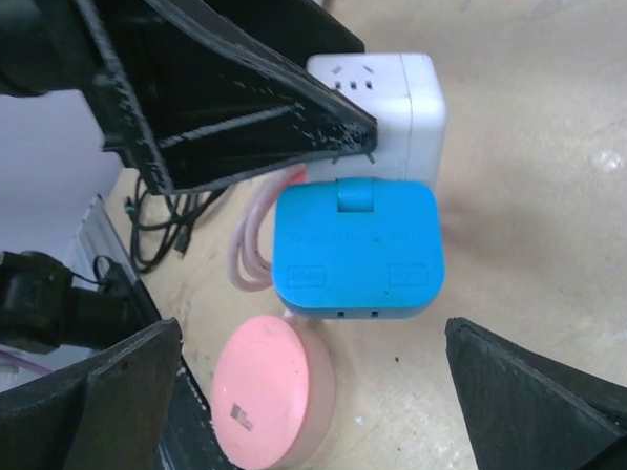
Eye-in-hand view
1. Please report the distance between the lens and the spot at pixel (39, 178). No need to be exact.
679 millimeters.
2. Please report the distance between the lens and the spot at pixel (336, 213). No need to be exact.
179 millimeters.
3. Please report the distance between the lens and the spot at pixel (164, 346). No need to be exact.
128 millimeters.
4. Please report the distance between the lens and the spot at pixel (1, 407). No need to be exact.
70 millimeters.
